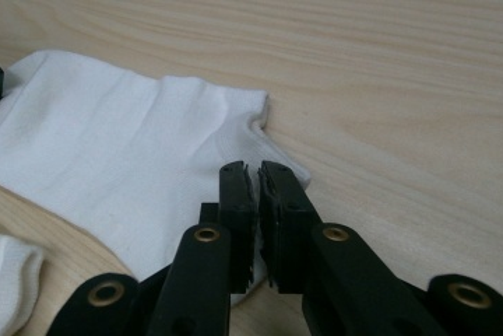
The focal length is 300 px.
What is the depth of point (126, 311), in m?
0.05
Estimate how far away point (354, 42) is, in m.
0.15
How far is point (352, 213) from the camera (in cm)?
10.7
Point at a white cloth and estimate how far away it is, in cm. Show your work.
Location: (108, 142)
Edge pixels: (85, 227), (185, 78)
Apparent size = sqrt((185 - 85)^2 + (227 - 78)^2) = 179 px
Actual size ≈ 7.8 cm
Depth = focal length * actual size / apparent size = 300 * 7.8 / 179 = 13.1 cm
